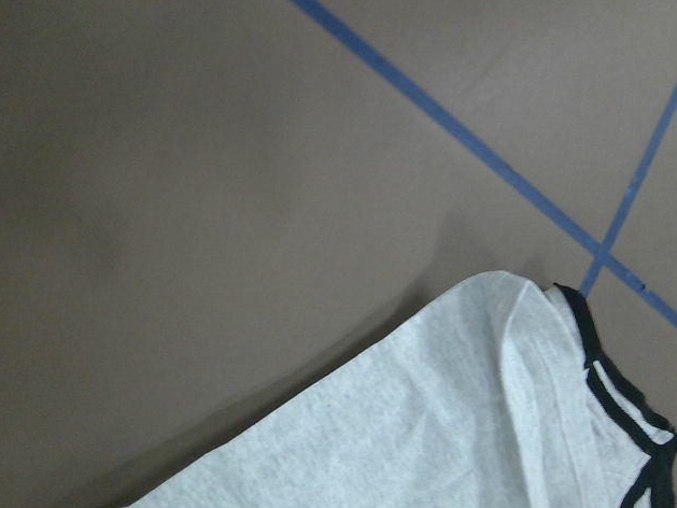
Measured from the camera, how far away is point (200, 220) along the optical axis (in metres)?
0.251

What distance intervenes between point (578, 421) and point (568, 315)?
0.068m

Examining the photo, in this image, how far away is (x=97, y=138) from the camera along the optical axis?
0.231 m

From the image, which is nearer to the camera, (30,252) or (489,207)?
(30,252)

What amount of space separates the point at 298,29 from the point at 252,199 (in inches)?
3.59

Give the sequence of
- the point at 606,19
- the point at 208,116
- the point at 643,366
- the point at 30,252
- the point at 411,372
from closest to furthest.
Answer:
the point at 30,252, the point at 208,116, the point at 411,372, the point at 606,19, the point at 643,366

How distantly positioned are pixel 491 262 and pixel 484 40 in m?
0.136

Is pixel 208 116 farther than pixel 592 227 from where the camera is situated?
No

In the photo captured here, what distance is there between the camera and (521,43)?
316 mm

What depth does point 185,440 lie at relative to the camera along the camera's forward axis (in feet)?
0.838

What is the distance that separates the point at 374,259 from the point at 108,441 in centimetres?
16.5

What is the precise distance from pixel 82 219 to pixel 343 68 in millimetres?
152

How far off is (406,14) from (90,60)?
16.6 centimetres

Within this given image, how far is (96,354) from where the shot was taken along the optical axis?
0.780ft

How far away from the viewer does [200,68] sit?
0.245 meters

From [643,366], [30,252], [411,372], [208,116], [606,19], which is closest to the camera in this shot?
[30,252]

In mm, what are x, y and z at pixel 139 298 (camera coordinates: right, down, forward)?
(-96, 22, 243)

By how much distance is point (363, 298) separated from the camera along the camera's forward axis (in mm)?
287

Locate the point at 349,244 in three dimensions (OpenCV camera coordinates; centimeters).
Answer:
(0.6, -0.5, 28.1)

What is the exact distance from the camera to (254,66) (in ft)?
0.832

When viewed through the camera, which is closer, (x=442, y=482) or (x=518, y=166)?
(x=442, y=482)

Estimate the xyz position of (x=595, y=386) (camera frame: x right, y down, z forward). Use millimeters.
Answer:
(175, 90, 339)

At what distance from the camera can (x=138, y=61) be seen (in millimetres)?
235
